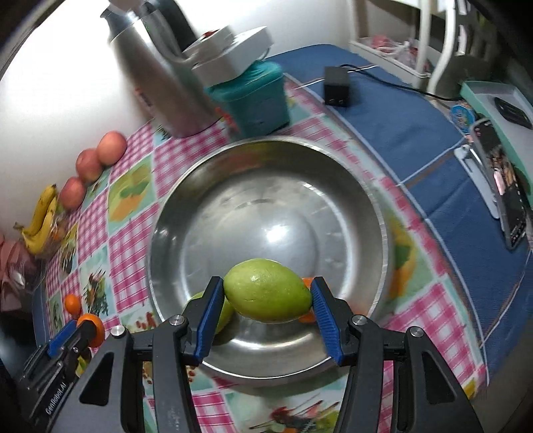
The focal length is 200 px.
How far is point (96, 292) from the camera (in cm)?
23.8
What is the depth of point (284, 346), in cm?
15.9
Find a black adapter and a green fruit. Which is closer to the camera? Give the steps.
Black adapter: pixel (336, 86), depth ~ 21.0 cm
Green fruit: pixel (268, 294), depth ~ 10.4 cm
Depths: 10.4 < 21.0
Closer: green fruit
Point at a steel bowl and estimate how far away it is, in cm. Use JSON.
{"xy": [266, 166], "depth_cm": 21.7}
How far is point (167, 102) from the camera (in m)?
0.226
